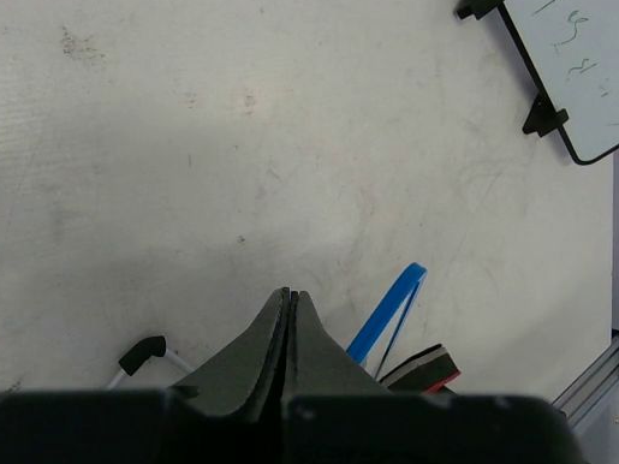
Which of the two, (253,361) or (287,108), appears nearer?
(253,361)

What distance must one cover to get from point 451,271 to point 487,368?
131 millimetres

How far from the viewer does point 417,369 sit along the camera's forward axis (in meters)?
0.235

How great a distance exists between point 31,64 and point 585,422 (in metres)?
0.757

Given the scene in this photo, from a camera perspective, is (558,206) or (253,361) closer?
(253,361)

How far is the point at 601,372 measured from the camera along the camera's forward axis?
0.665m

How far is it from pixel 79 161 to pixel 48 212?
0.028 m

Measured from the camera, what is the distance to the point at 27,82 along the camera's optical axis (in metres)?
0.212

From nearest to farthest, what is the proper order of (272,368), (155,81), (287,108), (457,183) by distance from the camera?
1. (272,368)
2. (155,81)
3. (287,108)
4. (457,183)

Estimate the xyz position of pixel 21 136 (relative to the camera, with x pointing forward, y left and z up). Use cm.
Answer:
(21.2, 13.0, 4.3)

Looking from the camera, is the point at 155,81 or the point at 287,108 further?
the point at 287,108

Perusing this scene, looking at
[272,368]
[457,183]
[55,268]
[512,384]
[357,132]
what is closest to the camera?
[272,368]

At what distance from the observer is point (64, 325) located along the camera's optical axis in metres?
0.230

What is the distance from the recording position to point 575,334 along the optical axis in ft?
1.974

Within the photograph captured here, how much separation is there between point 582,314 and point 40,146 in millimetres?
635

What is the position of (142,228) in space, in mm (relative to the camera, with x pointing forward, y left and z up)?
(249, 88, 2)

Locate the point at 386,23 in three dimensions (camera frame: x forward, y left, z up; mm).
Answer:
(343, -55, 150)

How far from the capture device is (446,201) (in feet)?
1.335

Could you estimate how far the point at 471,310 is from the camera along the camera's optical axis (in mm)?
448

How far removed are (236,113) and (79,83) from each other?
3.32 inches

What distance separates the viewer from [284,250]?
30.7cm

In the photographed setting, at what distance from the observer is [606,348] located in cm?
67.5

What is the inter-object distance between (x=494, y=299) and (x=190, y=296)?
1.070 feet
